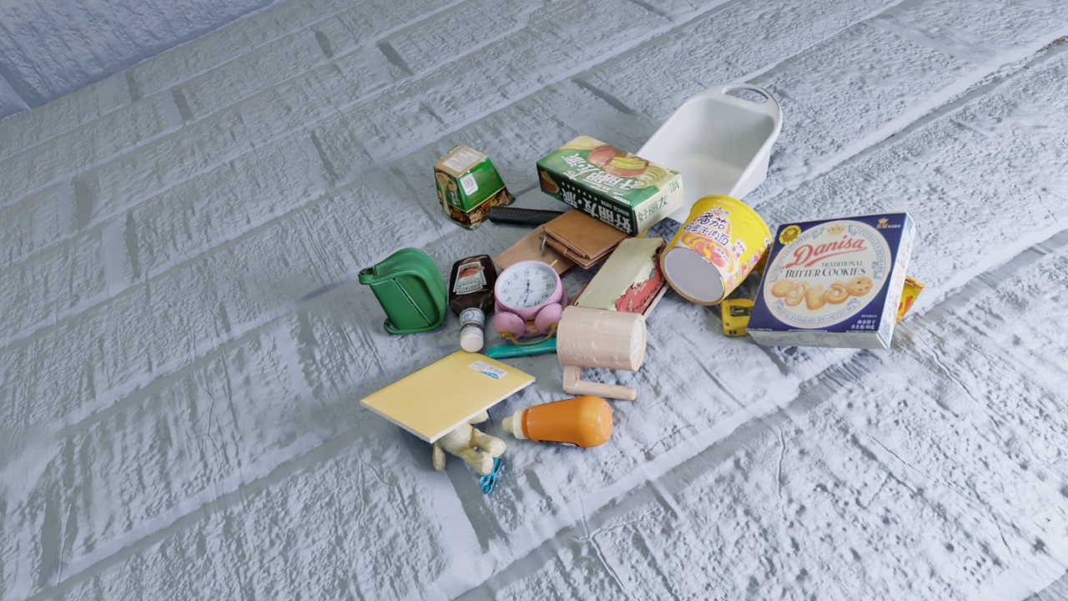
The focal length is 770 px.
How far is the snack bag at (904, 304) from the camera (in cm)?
108.1
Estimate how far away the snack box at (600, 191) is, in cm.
126.9
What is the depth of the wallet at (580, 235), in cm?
124.0
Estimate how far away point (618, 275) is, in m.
1.10
